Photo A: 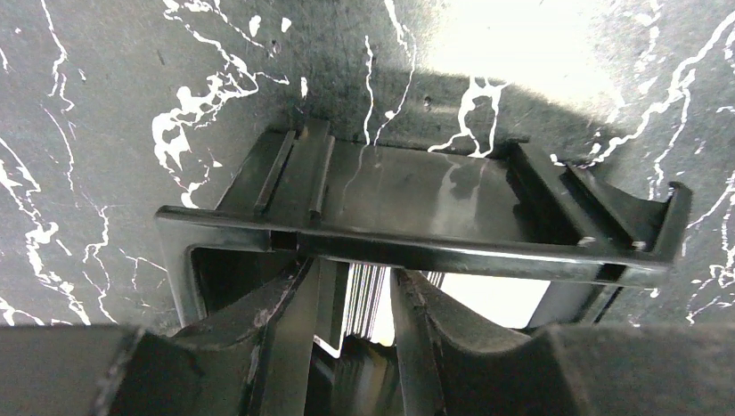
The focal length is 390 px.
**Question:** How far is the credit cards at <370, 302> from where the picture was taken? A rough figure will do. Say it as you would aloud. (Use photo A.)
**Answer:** eighteen centimetres

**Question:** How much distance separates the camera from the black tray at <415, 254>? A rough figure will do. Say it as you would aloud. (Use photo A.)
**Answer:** eleven centimetres

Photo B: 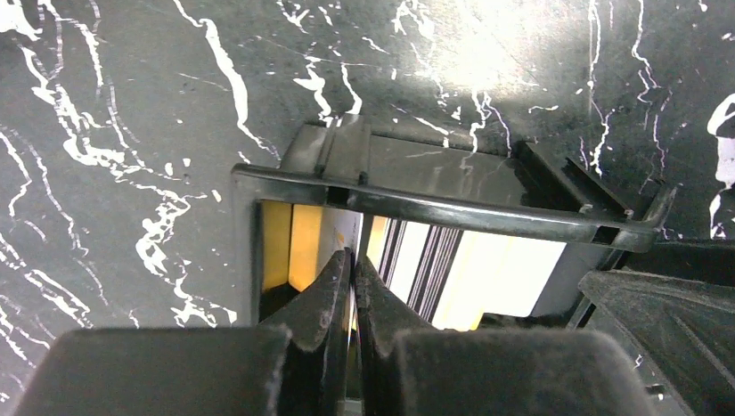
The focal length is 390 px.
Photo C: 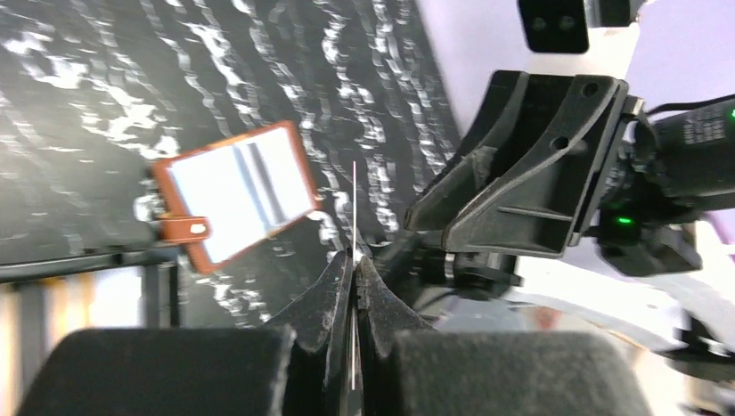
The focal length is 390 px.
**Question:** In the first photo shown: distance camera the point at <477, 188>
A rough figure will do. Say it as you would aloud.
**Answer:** fifteen centimetres

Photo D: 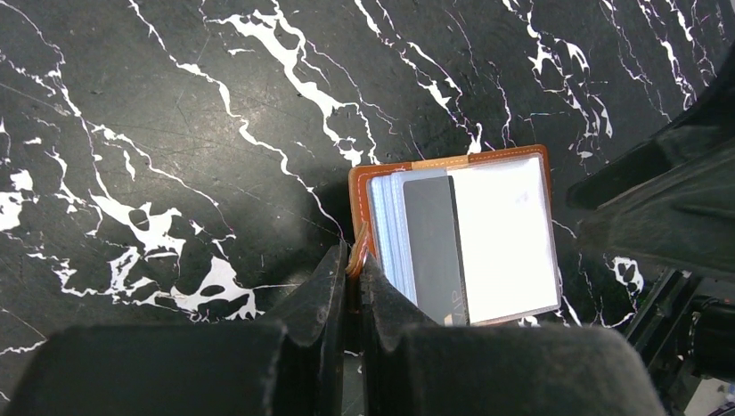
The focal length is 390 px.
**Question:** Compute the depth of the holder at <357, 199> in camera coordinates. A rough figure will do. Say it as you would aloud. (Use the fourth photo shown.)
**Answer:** fifteen centimetres

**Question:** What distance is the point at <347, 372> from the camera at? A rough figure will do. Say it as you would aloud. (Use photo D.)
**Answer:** twenty centimetres

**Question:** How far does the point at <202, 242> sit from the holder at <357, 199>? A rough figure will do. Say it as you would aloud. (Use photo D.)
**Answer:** seven centimetres

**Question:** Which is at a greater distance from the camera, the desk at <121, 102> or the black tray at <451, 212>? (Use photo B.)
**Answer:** the desk

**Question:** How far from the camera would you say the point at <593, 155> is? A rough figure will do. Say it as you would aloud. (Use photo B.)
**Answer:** twenty centimetres

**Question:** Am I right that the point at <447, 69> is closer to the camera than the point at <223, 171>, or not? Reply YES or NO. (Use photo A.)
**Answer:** YES

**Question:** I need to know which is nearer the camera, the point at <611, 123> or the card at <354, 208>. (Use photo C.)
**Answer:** the point at <611, 123>

